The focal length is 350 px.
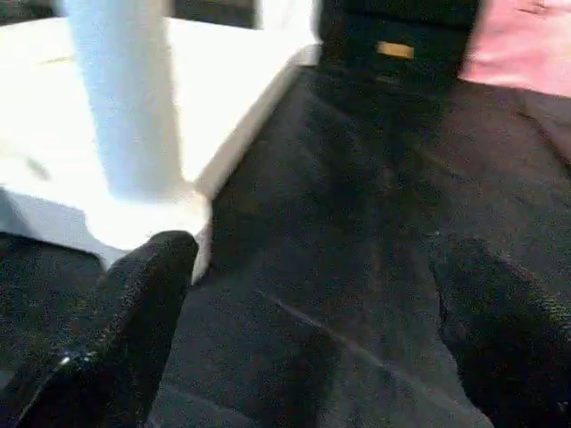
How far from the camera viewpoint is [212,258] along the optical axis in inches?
8.65

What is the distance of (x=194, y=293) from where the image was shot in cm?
19.6

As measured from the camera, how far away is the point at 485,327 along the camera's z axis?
70 millimetres

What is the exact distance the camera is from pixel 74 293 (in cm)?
19.2

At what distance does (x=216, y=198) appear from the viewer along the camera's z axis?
274 mm

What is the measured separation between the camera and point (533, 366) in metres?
0.060

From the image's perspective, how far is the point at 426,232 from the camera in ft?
0.818
